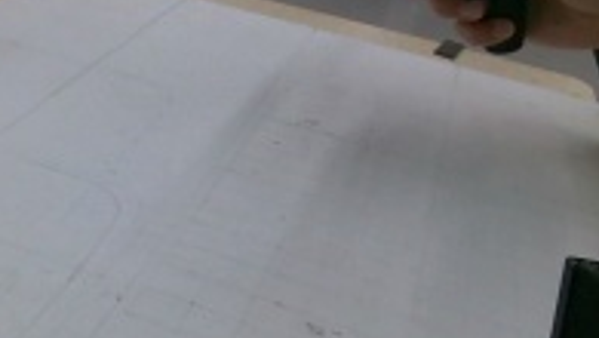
Of pixel (523, 133) and pixel (508, 210), the one with the larger depth is pixel (523, 133).
Looking through the camera, pixel (59, 327) is about 264 mm away.
The distance from the camera to pixel (308, 262) is 342 mm.
